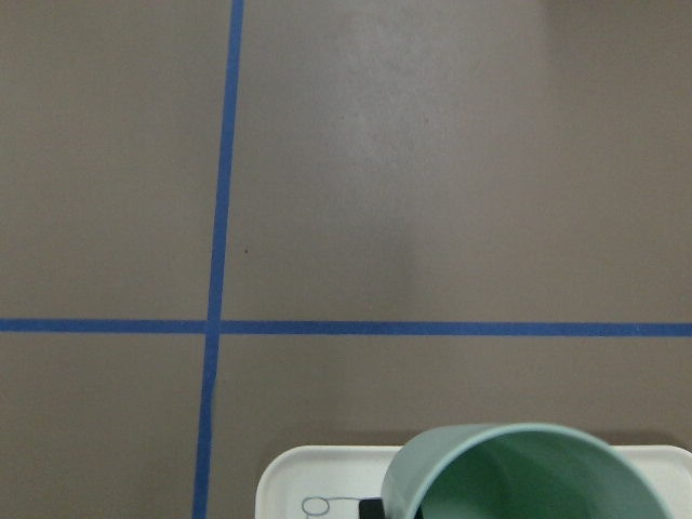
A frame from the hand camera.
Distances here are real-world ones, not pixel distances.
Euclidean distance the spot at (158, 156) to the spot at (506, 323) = 294mm
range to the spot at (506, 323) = 365mm
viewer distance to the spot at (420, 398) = 356mm
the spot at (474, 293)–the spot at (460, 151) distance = 111mm
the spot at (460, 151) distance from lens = 390mm
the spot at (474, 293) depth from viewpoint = 370mm
